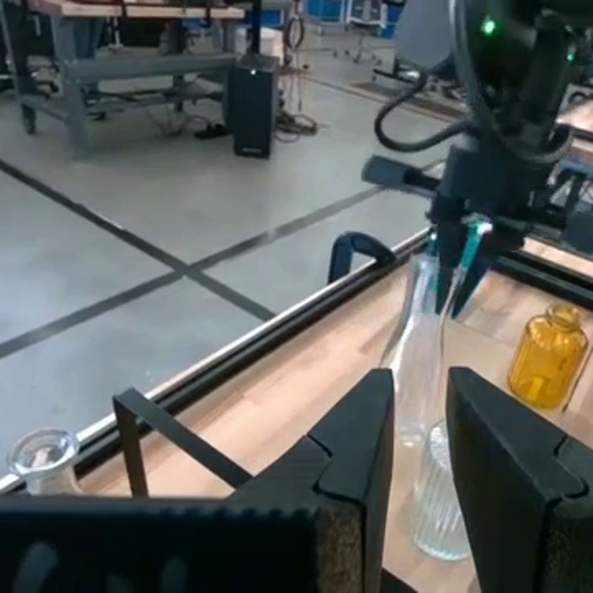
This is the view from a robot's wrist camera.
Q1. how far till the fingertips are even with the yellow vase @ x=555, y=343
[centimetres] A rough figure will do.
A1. 37 centimetres

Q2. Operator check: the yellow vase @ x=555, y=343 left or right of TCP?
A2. Right

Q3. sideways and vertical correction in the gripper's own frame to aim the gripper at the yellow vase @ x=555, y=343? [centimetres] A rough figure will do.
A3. Right: 16 centimetres, then down: 16 centimetres

